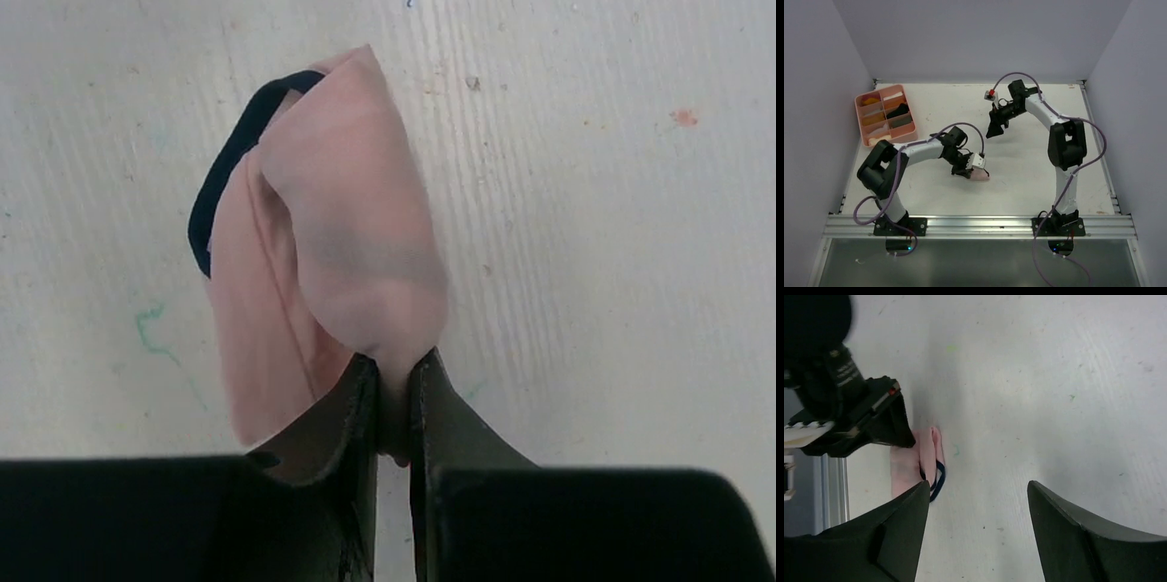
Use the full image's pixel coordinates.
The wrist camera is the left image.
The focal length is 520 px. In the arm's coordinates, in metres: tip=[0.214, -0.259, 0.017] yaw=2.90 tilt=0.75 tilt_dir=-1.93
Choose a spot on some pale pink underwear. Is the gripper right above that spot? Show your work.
Pale pink underwear: at (324, 212)
Spot straight below the gripper: (403, 354)
Error right in the image: about -0.021 m
Error up in the image: about 0.040 m
Image right, in the arm's axes = (cos(yaw), sin(yaw)) = (cos(2.90), sin(2.90)) = (-0.971, 0.239)
Image up, in the arm's axes = (-sin(yaw), cos(yaw)) = (-0.239, -0.971)
Move = error right * image right + error up * image up = -0.021 * (-0.971, 0.239) + 0.040 * (-0.239, -0.971) = (0.011, -0.044) m
Goal = tip + move = (0.214, -0.259) + (0.011, -0.044) = (0.225, -0.303) m
Distance to move = sqrt(0.011^2 + (-0.044)^2) = 0.045 m
Lined up (within 0.02 m)? 0.045 >= 0.02, so no
